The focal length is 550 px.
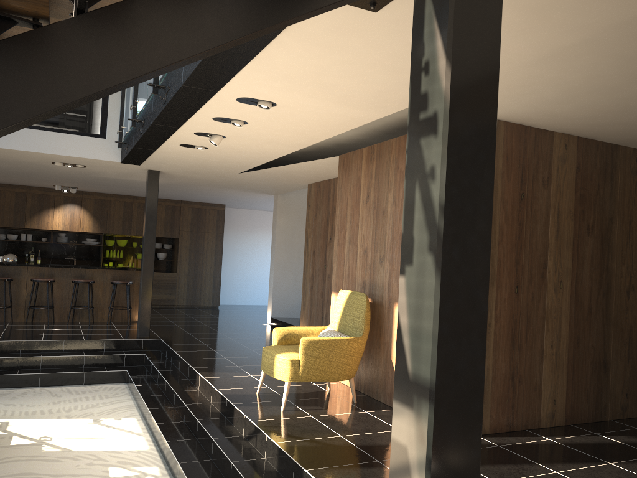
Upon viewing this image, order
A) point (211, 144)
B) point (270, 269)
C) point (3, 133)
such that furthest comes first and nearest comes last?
1. point (270, 269)
2. point (211, 144)
3. point (3, 133)

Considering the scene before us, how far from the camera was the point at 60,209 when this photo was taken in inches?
501

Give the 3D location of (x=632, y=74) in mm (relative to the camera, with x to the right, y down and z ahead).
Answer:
(2002, -1092, 3512)

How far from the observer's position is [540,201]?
495 cm

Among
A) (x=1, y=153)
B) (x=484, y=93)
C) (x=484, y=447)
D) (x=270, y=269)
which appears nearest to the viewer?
(x=484, y=93)

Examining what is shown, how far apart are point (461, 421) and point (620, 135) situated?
4578 millimetres

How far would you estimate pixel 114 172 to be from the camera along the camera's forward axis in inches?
369

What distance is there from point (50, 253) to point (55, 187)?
5.95ft

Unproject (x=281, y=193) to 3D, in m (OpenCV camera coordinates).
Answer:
(-0.75, -1.08, 11.13)

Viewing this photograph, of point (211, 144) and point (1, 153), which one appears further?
point (1, 153)

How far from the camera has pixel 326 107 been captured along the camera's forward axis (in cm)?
465

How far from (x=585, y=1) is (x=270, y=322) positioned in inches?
373

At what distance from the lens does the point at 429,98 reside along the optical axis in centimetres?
147

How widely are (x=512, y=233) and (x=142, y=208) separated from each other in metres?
10.6

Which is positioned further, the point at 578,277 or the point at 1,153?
the point at 1,153

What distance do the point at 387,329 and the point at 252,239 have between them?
34.3 ft

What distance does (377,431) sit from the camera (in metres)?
4.63

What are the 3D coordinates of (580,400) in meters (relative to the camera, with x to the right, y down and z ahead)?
(2.46, 1.45, 5.18)

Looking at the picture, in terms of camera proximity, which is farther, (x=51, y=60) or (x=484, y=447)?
(x=484, y=447)

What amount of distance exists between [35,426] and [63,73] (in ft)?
17.1

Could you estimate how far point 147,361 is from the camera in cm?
819

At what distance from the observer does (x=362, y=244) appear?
6.12 m

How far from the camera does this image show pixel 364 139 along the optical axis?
23.7 feet
